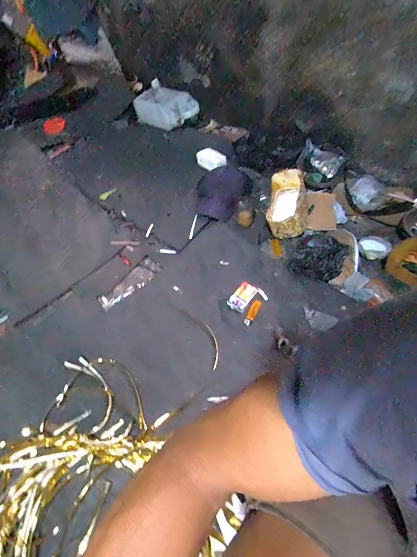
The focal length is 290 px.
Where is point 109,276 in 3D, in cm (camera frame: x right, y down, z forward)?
(-31.9, -0.8, 95.2)

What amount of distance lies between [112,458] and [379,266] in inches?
33.02

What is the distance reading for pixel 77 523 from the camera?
22.84 inches

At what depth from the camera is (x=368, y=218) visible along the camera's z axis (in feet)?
3.073

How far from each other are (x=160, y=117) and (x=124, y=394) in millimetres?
1115

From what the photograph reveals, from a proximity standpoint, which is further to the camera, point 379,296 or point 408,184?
point 408,184

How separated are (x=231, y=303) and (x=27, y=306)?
62.0cm

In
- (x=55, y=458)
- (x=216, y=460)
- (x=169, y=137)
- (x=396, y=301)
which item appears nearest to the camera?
(x=216, y=460)

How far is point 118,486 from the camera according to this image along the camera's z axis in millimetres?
620

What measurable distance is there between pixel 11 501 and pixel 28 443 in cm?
10.1

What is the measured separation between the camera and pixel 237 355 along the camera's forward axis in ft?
2.625

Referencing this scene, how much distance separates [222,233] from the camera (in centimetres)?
96.9

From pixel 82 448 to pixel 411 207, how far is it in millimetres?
1120

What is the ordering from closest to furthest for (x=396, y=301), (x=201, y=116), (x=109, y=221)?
(x=396, y=301)
(x=109, y=221)
(x=201, y=116)

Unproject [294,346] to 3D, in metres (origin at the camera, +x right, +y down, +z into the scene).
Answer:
(0.218, 0.173, 0.749)

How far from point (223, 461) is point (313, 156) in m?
0.979

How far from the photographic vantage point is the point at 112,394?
2.330 ft

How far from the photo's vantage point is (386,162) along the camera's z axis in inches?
30.81

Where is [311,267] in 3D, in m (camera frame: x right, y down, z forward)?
(0.308, -0.033, 0.875)

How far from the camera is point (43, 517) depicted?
0.581 metres

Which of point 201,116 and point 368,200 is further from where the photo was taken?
point 201,116

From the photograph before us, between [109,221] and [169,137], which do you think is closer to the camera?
[109,221]

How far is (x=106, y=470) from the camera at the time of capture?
63.0 cm
